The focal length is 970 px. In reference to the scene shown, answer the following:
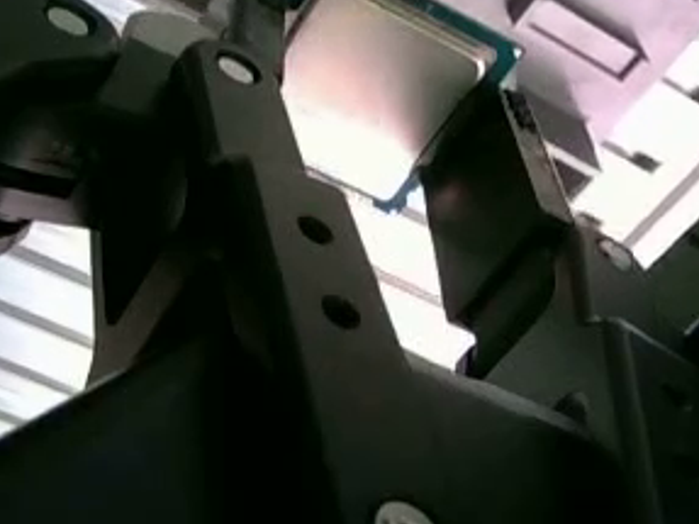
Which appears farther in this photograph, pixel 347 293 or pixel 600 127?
pixel 600 127

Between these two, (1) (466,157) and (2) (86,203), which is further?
(1) (466,157)

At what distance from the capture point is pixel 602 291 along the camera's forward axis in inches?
4.47

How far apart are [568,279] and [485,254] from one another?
0.020m

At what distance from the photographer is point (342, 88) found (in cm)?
14.6

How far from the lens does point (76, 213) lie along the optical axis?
109 millimetres

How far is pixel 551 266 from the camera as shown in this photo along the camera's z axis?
124 millimetres

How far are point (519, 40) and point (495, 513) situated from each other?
0.338m

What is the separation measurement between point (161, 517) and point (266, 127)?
0.154 feet

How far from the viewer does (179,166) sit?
10.2cm

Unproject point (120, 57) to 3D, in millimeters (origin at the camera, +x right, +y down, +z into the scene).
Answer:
(-27, -24, 109)

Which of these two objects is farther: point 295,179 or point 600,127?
point 600,127

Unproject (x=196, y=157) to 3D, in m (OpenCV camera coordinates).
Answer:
(-0.016, -0.011, 0.097)

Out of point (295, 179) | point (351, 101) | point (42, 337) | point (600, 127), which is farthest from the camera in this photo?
point (42, 337)

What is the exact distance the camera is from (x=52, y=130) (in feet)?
0.337

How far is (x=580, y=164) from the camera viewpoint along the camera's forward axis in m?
0.390

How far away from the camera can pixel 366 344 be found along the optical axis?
3.15 inches

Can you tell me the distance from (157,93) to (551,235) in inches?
2.13

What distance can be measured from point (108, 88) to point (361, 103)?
52 millimetres

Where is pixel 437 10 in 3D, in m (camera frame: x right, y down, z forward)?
(0.013, -0.037, 0.141)

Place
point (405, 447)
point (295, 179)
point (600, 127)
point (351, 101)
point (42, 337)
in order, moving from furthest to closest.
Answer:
point (42, 337) > point (600, 127) > point (351, 101) > point (295, 179) > point (405, 447)

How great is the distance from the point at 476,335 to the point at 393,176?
3.5 cm

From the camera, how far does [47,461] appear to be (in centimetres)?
6.6
